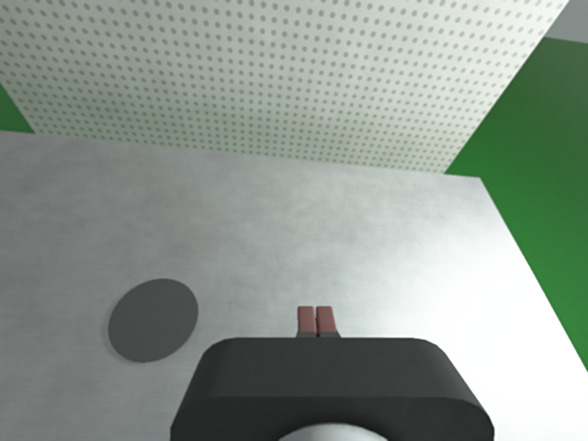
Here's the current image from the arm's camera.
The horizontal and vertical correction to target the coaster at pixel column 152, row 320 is 17.4 cm left and 10.2 cm down.
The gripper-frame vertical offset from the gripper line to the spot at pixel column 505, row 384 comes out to 17.9 cm down.
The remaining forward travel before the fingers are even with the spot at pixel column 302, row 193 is 33.5 cm.
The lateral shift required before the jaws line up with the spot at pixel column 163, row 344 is 15.6 cm left.
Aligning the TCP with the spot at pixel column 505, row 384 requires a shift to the right.
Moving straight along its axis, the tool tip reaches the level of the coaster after 14.1 cm.
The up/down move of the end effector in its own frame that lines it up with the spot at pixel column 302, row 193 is 0.8 cm up.
